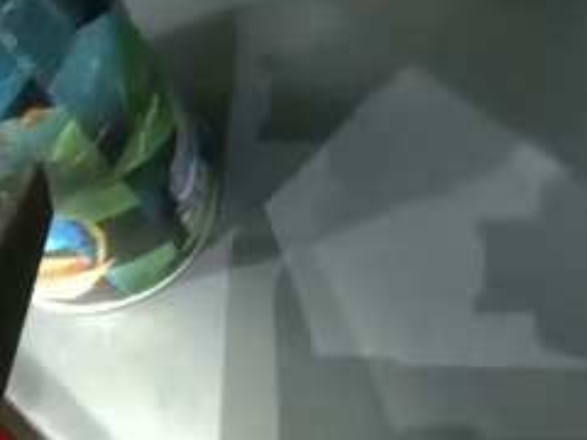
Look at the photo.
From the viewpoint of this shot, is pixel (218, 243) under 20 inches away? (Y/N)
Y
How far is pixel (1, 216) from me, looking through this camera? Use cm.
10.7 centimetres
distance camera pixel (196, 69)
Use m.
0.247 metres
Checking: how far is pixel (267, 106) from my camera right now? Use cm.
24.0 centimetres
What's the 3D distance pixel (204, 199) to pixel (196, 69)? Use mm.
56 millimetres
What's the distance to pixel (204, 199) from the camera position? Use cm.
21.0 centimetres
